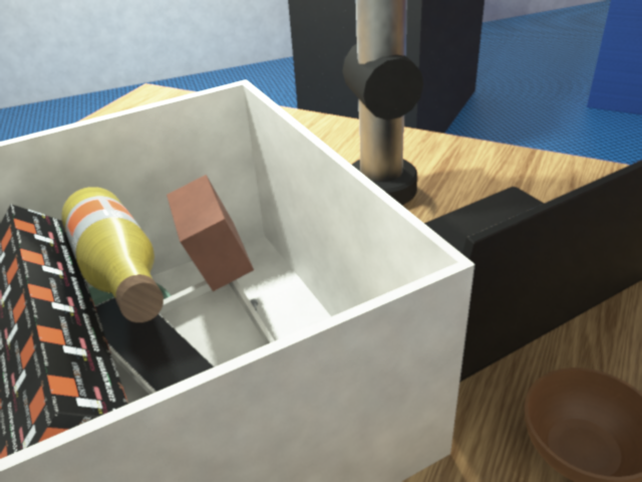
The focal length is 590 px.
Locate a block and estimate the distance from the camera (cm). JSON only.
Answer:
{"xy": [209, 233], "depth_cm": 56.7}

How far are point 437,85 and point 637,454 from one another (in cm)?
201.7

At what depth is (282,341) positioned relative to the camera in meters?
0.352

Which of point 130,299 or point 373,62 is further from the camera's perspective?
point 373,62

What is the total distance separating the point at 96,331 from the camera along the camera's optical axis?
47.7 centimetres

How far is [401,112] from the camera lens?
768 mm

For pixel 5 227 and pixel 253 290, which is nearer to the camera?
pixel 5 227

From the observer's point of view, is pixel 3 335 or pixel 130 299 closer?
pixel 130 299

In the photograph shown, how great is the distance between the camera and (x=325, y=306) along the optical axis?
680 millimetres

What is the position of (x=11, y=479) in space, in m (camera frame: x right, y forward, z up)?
(-0.157, 0.299, -0.121)

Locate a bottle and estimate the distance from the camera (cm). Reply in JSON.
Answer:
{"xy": [112, 251], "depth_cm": 45.7}

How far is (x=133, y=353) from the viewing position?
0.540m

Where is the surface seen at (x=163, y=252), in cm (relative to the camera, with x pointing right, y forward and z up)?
(-19.9, 74.3, -1.5)

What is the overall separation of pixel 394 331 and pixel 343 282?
213mm

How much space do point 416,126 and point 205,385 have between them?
2.003m

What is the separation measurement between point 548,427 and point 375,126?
1.416 ft

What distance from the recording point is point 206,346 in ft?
1.948

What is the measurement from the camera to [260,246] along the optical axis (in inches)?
31.06

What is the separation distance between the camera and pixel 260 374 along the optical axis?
0.350m
